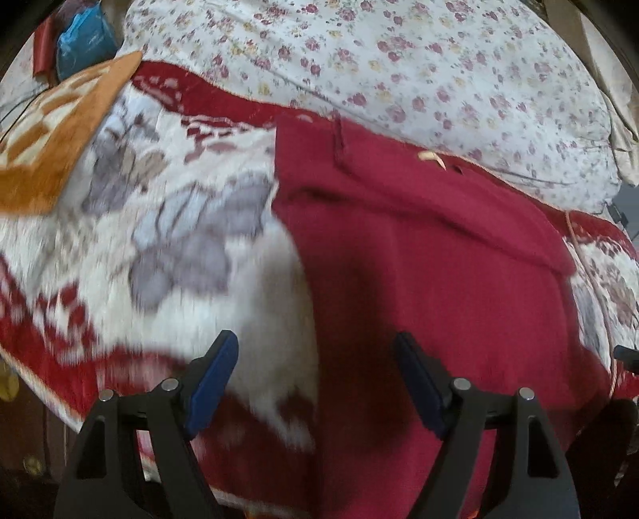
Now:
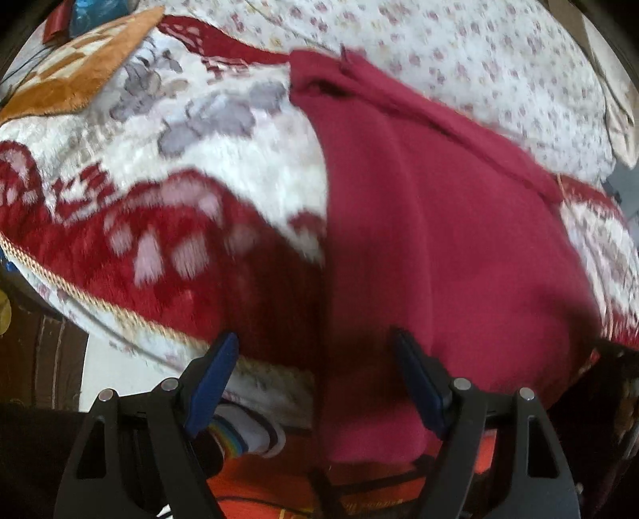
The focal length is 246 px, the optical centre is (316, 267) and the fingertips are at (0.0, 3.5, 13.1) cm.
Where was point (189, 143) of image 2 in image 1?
[161, 297]
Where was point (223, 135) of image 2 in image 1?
[195, 297]
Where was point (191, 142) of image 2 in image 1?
[162, 296]
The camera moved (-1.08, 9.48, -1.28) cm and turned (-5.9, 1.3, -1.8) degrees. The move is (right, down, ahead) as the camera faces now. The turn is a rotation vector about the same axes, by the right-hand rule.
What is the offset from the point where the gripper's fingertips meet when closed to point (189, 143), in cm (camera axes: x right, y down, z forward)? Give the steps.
Match in image 1: (161, 297)
Lens distortion: too large to triangulate
Depth by eye ≈ 15.0 cm
Right of the camera ≈ -9.5 cm
Down from the camera ≈ -9.4 cm
Offset = (right, down, depth) - fingertips = (-9.5, -9.4, 15.0) - (0.0, 3.5, 13.1) = (-9.5, -12.9, 1.9) cm
Would the fingertips close on that exact spot? no
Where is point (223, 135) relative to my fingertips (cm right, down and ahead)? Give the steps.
Match in image 1: (195, 297)
Lens distortion: too large to triangulate
Depth by eye ≈ 15.4 cm
Right of the camera ≈ -6.9 cm
Down from the camera ≈ -9.8 cm
Offset = (right, down, depth) - fingertips = (-6.9, -9.8, 15.4) - (0.0, 3.5, 13.1) = (-6.9, -13.3, 2.3) cm
Would the fingertips close on that exact spot? no
